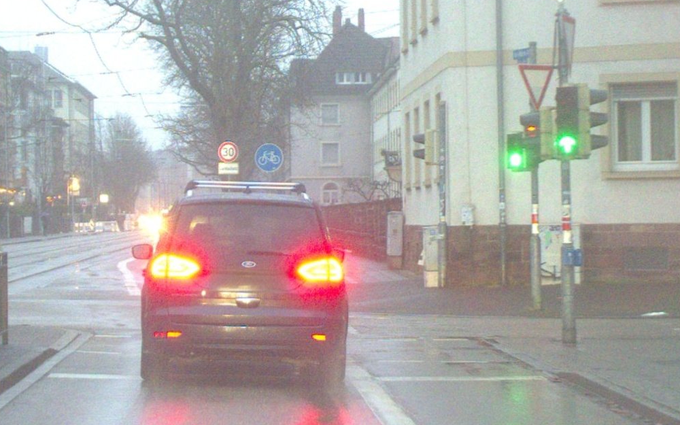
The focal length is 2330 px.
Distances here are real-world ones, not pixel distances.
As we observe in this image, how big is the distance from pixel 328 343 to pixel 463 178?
21409 mm

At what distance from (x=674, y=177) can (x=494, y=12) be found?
170 inches

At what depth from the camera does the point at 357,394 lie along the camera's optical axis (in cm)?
1971

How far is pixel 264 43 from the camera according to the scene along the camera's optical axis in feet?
233

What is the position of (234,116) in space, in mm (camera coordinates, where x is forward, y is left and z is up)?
(68444, 3083, 2805)

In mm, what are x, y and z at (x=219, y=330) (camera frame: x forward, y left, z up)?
(19734, 1016, -996)

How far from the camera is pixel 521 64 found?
134 ft

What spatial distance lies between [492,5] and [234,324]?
2197cm

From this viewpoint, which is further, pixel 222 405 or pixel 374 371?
pixel 374 371

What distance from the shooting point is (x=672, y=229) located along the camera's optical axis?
3989 centimetres

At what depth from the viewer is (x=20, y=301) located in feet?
80.5

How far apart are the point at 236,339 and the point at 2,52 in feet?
13.1

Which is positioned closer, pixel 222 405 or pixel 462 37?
pixel 222 405

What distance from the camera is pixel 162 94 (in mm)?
68183

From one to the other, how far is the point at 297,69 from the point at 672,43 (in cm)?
2954

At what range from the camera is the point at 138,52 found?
68.0 m

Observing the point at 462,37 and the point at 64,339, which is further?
the point at 462,37

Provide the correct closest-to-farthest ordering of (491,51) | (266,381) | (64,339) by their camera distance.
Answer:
(266,381)
(64,339)
(491,51)

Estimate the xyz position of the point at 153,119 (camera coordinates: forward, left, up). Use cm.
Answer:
(6822, 546, 272)

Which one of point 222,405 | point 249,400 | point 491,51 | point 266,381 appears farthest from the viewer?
point 491,51

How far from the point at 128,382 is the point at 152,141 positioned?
157ft

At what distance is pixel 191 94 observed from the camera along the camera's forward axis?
68.3m

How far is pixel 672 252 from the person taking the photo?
40.0 metres
